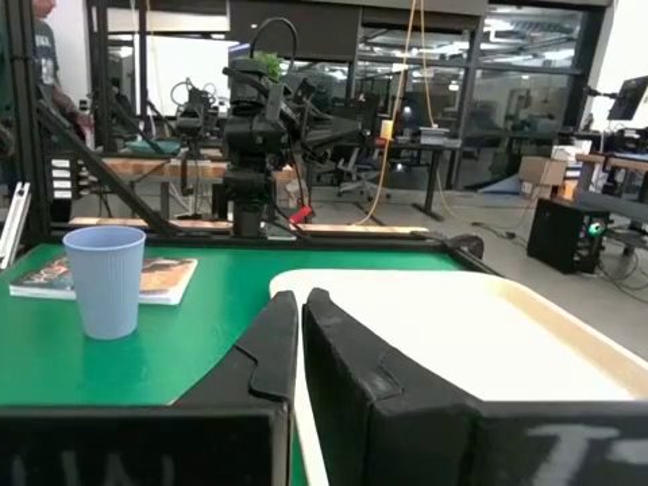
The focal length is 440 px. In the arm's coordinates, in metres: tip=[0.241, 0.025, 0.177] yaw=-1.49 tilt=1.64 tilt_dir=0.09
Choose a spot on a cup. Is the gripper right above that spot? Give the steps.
Cup: pixel (101, 247)
Spot straight below the gripper: below the image
Gap right in the image ≈ -0.187 m
Gap up in the image ≈ 0.355 m
Image right, in the arm's axes = (cos(yaw), sin(yaw)) = (cos(-1.49), sin(-1.49)) = (0.081, -0.997)
Image up, in the arm's axes = (-sin(yaw), cos(yaw)) = (0.997, 0.081)
Move = gap right × image right + gap up × image up = -0.187 × (0.081, -0.997) + 0.355 × (0.997, 0.081) = (0.339, 0.215) m
Goal = tip + move = (0.241, 0.025) + (0.339, 0.215) = (0.580, 0.240) m
Distance to move = √(0.339² + 0.215²) = 0.401 m
Lined up (within 0.02 m)? 0.401 ≥ 0.02, so no
